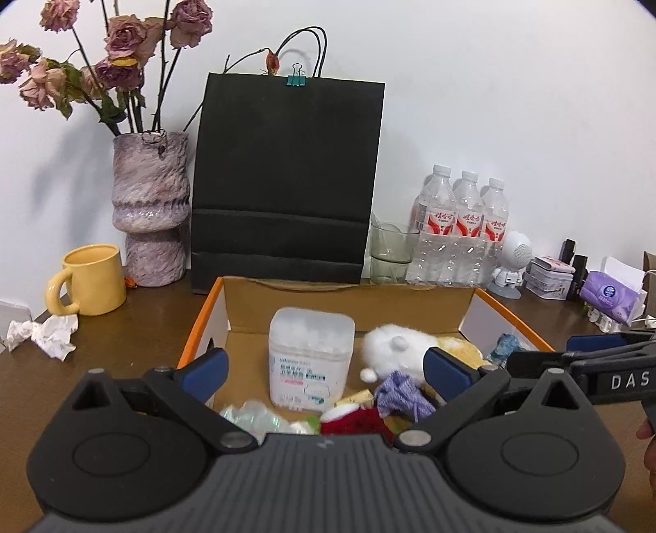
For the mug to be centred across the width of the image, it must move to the right.
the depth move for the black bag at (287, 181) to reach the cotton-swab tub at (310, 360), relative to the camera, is closer
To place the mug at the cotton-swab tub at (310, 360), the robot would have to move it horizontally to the right in the image.
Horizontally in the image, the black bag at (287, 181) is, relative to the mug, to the right.
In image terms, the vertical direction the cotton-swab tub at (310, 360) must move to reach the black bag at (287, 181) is up.
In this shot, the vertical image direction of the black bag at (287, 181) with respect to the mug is up.
